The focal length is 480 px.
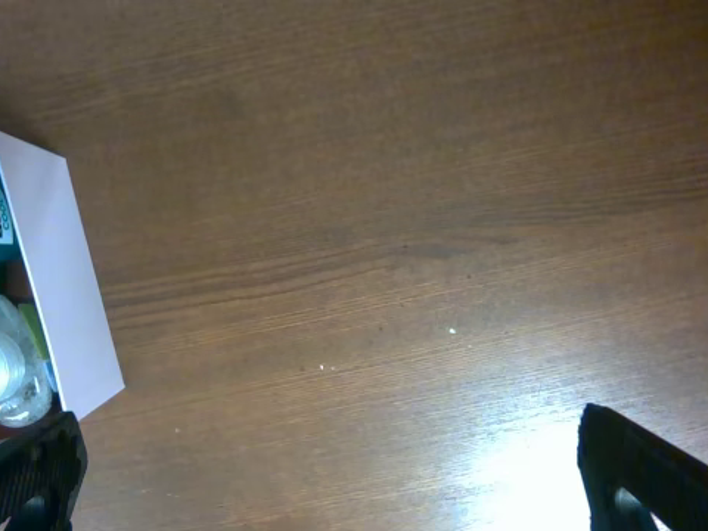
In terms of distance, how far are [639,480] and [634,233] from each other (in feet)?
1.26

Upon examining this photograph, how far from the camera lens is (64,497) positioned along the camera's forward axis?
0.08 metres

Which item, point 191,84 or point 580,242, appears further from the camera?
point 580,242

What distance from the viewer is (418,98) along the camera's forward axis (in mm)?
389

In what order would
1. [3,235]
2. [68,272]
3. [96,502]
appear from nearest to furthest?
1. [3,235]
2. [68,272]
3. [96,502]

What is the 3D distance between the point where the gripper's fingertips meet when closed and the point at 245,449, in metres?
0.32

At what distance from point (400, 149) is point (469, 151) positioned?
0.06m

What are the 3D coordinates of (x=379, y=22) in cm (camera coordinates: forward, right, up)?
(38.5, 2.0, 19.5)

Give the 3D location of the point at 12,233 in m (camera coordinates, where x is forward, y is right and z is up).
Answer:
(0.284, -0.216, 0.020)

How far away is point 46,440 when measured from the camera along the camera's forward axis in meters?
0.08

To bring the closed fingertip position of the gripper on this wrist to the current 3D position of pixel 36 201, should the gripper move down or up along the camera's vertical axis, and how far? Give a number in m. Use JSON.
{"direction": "up", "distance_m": 0.077}

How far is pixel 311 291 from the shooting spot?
0.38m

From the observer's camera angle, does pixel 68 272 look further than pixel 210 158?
No

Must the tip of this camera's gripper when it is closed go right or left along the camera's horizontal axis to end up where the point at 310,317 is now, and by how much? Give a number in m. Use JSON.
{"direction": "left", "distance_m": 0.027}

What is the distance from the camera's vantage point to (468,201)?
0.39m

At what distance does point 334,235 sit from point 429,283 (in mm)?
87

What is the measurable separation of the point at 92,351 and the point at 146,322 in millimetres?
50

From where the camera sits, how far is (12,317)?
26.5 centimetres

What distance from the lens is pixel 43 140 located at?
359mm

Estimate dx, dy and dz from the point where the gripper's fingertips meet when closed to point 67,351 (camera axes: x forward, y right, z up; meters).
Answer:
(0.198, -0.176, -0.021)

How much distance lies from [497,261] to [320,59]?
0.22 metres

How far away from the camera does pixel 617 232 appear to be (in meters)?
0.41

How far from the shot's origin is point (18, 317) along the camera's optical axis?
26.7 cm

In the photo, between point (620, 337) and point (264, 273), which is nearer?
point (264, 273)

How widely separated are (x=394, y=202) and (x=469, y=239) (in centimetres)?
6.8

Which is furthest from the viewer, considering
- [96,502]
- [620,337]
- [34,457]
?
[620,337]

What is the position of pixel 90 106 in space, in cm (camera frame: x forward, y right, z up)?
(36.3, -21.0, 12.7)
